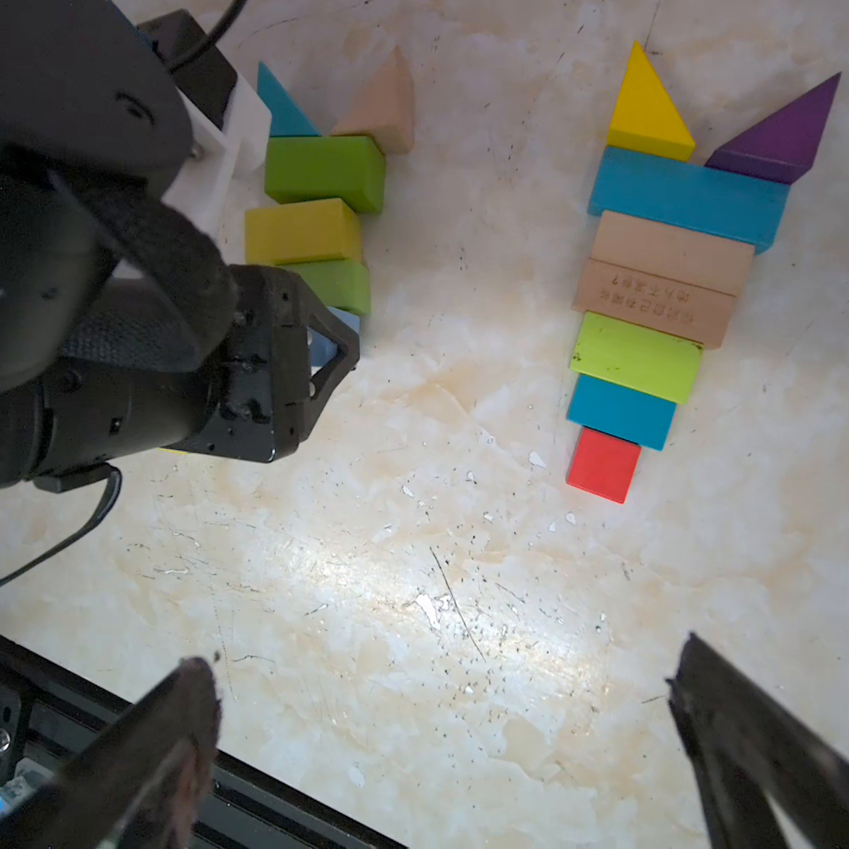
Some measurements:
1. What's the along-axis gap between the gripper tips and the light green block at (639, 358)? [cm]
Approx. 16.8 cm.
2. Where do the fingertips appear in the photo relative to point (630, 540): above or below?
Below.
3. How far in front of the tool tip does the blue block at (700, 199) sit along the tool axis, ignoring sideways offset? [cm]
Approx. 19.5 cm.
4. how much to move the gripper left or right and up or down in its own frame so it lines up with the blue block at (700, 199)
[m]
Right by 0.125 m; up by 0.070 m.
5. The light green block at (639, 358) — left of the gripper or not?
Nope.
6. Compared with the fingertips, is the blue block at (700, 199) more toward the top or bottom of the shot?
Top.
